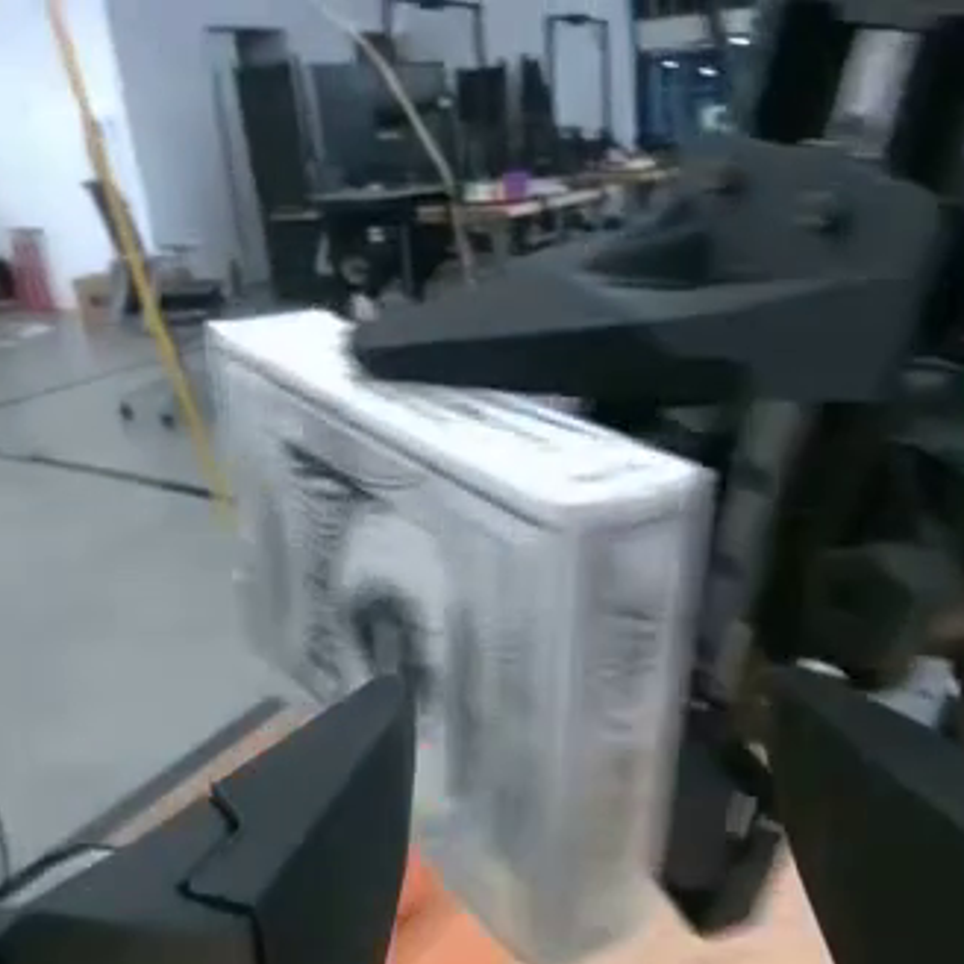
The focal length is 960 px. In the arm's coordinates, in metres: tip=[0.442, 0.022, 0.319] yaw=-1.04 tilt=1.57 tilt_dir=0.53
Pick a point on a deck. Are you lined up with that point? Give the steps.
Deck: at (492, 645)
Going straight down, the gripper lands at: (586, 702)
Offset right in the image ≈ -0.011 m
Offset up in the image ≈ 0.005 m
Image right, in the arm's axes = (cos(yaw), sin(yaw)) = (cos(-1.04), sin(-1.04)) = (0.506, -0.862)
Image up, in the arm's axes = (-sin(yaw), cos(yaw)) = (0.862, 0.506)
Move = offset right × image right + offset up × image up = -0.011 × (0.506, -0.862) + 0.005 × (0.862, 0.506) = (-0.001, 0.012) m
New position = tip + move = (0.442, 0.022) + (-0.001, 0.012) = (0.441, 0.034) m
Length of the move = √((-0.001)² + 0.012²) = 0.012 m
Lined up (within 0.02 m)? 0.012 < 0.02, so yes
